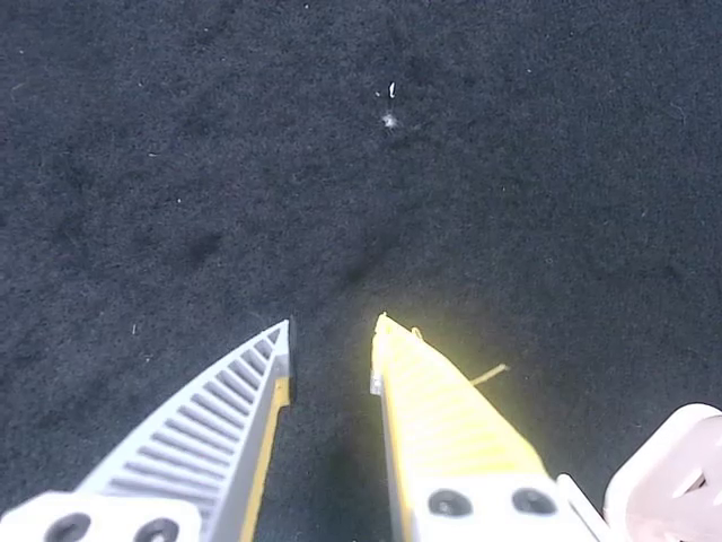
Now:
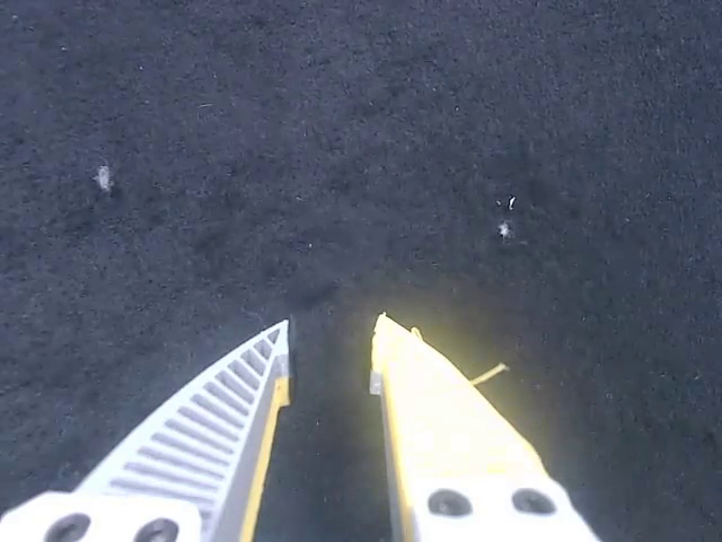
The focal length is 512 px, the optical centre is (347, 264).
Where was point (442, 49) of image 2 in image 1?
out of view
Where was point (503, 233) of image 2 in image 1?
[392, 125]
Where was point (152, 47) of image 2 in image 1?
out of view
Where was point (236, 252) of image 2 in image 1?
[97, 231]
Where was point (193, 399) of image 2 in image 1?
on the gripper
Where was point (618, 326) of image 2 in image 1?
[542, 186]
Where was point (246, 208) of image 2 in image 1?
[96, 182]
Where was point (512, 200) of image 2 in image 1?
[394, 87]
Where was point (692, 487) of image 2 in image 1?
[663, 326]
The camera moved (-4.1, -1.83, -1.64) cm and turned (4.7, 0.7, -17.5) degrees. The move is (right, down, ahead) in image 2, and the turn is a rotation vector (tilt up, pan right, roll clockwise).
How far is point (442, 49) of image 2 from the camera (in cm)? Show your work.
Same point in image 1: out of view, so can't triangulate
Depth by eye ≈ 25.3 cm
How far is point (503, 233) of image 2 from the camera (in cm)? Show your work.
Same point in image 1: (392, 125)
Lens distortion: small
With the camera's turn undone = (392, 125) rotated by (-4.7, -0.7, 17.5) degrees = (418, 187)
Shift in x = 418 - 503 = -85 px
Pixels from centre = 418 - 347 = 71 px
Depth = (focal length * move right - pixels from centre * move ahead) / shift = (512 * (-4.1) - 71 * (-1.64)) / (-85) = (-2099.2 - (-116.44)) / (-85) = -1982.76 / (-85) = 23.3 cm
